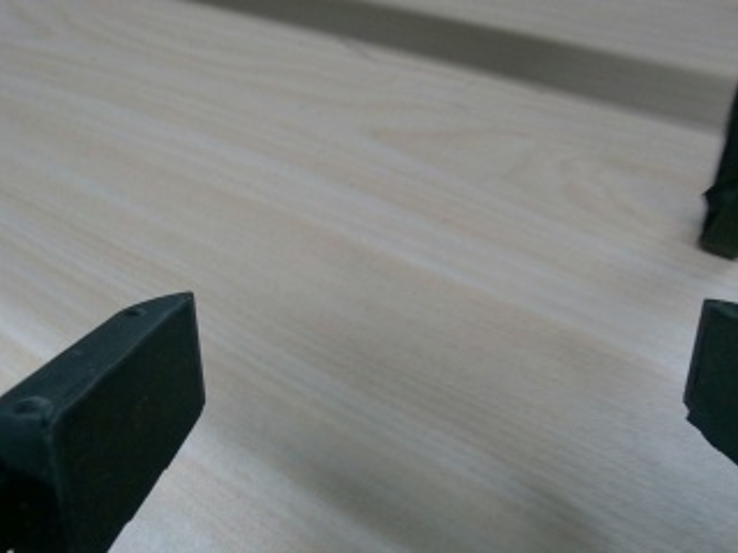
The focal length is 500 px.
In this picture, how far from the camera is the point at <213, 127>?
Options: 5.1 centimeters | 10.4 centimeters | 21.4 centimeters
21.4 centimeters

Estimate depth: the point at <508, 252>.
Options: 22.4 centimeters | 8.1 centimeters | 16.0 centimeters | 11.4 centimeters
16.0 centimeters

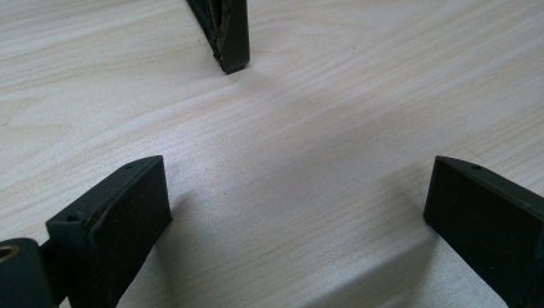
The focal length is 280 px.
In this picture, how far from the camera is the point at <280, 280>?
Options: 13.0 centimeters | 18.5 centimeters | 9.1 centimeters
9.1 centimeters

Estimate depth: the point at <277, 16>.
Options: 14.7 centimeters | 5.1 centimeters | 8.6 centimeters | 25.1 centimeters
14.7 centimeters

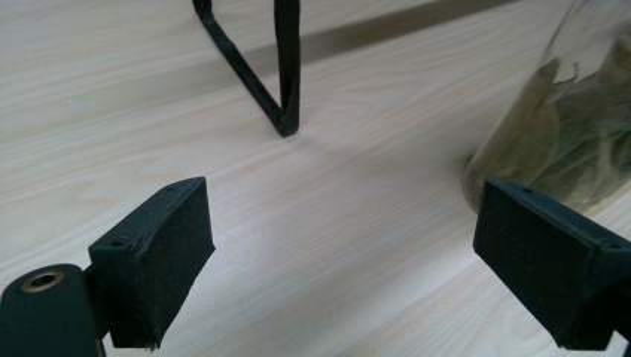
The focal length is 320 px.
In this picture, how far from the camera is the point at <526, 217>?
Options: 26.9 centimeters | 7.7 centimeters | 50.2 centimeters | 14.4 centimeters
7.7 centimeters

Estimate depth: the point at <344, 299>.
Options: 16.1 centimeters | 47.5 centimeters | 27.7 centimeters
16.1 centimeters

